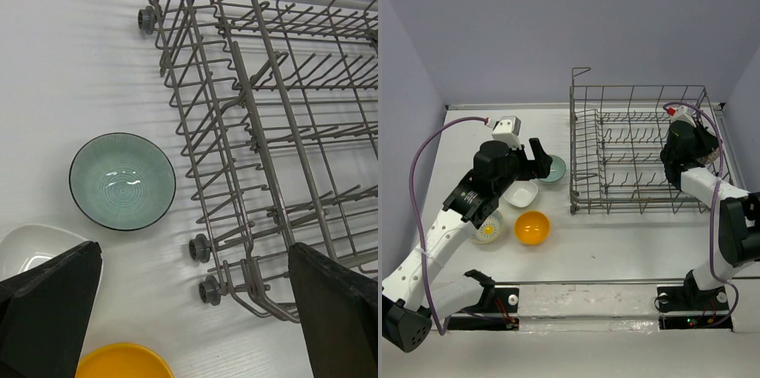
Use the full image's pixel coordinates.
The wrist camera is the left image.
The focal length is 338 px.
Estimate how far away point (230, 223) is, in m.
0.436
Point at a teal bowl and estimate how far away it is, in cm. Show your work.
Position in the image: (122, 181)
Opposite edges: (69, 182), (175, 182)
Span in pixels = 175 - 69 = 106 px
Real span ~ 11.3 cm
Depth = focal length * real span / span in pixels = 338 * 11.3 / 106 = 36.0 cm
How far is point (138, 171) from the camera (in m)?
0.394
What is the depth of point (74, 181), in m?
0.350
